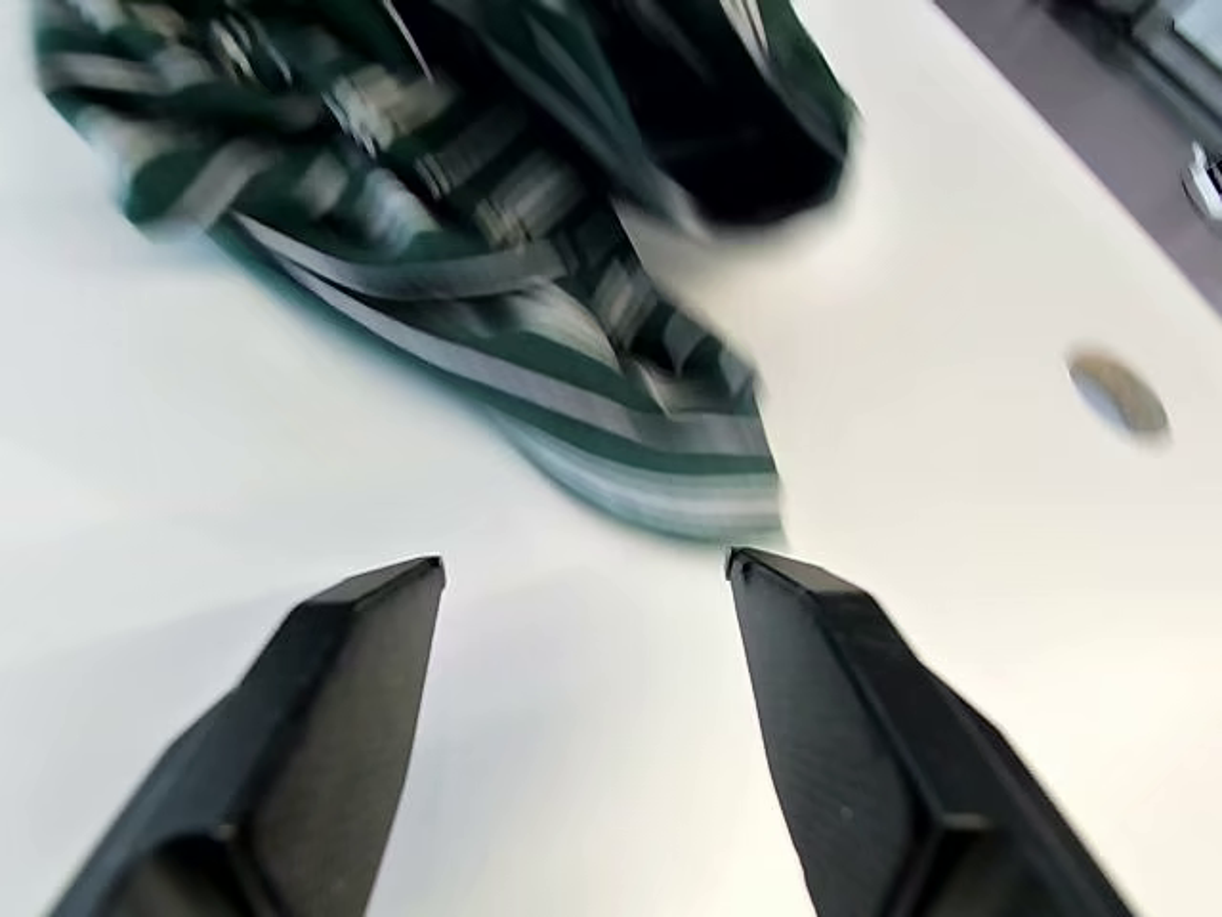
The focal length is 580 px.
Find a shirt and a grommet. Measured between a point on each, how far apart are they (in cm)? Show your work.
Shirt: pixel (514, 287), depth: about 18.2 cm
Grommet: pixel (1117, 392), depth: about 27.4 cm
Difference in the image plane: about 27.2 cm
Depth difference = 27.4 - 18.2 = 9.2 cm
Total distance = sqrt(difference in the image plane^2 + depth difference^2) = sqrt(27.2^2 + 9.2^2) = 28.7 cm
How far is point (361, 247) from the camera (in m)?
0.172
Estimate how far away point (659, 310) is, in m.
0.198
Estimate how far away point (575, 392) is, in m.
0.172
